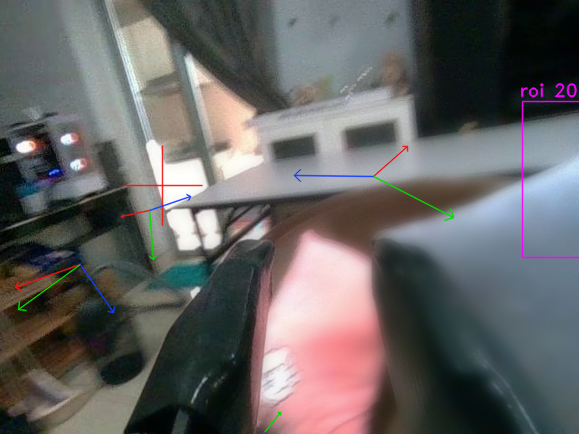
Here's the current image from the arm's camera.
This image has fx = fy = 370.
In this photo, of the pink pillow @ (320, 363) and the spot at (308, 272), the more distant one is the spot at (308, 272).
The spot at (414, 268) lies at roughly 3.0in from the camera.
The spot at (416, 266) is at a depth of 3.0in.
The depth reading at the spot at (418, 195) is 32.4in.
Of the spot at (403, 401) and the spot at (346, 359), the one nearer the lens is the spot at (403, 401).
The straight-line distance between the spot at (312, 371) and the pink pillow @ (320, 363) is 0.7in.
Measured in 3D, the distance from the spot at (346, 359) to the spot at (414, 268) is 22.6in.
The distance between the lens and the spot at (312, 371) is 22.7in.
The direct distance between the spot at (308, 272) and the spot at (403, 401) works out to 24.9in.
